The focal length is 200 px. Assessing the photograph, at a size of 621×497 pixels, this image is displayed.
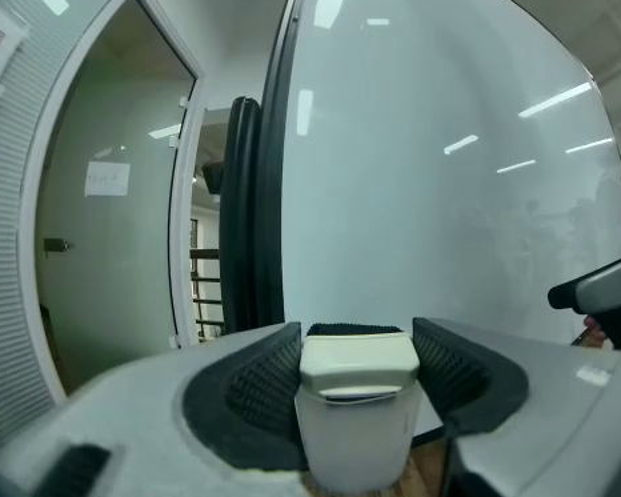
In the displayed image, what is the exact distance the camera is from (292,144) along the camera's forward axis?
137mm

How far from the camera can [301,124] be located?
13.6cm

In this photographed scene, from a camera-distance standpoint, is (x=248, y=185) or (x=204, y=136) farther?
(x=204, y=136)

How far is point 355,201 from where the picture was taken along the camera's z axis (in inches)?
5.48

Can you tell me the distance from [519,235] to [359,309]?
18.8cm

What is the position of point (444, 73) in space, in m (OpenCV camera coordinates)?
(0.132, -0.182, 0.133)

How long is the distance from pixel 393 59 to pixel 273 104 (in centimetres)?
12.7

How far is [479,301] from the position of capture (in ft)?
0.473

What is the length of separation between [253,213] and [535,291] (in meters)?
0.301

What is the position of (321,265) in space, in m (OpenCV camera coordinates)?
(0.008, 0.012, 0.141)

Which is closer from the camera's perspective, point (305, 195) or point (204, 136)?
point (305, 195)

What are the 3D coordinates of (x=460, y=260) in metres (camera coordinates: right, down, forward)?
(0.126, 0.013, 0.142)

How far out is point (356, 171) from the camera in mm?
138

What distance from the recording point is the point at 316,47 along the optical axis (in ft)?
0.431

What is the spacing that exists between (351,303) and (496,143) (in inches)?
8.67

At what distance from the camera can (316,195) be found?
0.455ft

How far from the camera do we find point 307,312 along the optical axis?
0.142m

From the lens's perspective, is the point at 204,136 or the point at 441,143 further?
the point at 204,136

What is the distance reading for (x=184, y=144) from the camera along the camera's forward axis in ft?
4.181

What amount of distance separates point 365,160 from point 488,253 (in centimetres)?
14.4

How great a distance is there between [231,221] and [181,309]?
1507 millimetres
